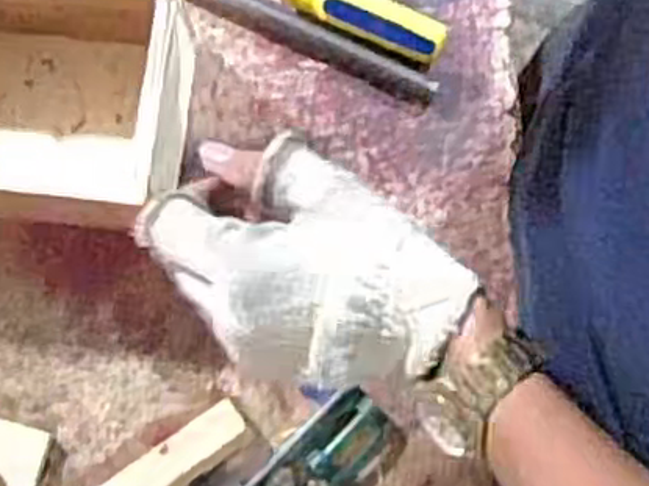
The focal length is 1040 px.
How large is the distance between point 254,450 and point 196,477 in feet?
0.110

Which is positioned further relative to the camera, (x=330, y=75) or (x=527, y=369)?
(x=330, y=75)

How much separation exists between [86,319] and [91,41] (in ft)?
0.523

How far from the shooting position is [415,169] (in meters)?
0.598

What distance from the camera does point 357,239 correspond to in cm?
42.2

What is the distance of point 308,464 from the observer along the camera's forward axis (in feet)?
1.845

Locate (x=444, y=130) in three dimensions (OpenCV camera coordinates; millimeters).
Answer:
(69, -65, 601)

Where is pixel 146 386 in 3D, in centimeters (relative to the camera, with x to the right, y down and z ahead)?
(-9.8, 7.9, 57.6)

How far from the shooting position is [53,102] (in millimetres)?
589

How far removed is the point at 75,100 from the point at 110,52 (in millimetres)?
35

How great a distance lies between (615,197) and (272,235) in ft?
0.443

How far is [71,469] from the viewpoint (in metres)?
0.565

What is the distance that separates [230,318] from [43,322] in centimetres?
19.8

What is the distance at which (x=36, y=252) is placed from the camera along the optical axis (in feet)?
1.917

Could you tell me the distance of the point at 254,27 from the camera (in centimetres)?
60.6

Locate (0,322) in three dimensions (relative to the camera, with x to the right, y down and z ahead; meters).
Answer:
(-0.179, 0.044, 0.577)

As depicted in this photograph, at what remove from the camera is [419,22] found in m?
0.594

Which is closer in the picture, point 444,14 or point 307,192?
point 307,192

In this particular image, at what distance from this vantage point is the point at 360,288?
0.415 m

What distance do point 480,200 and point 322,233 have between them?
196 millimetres
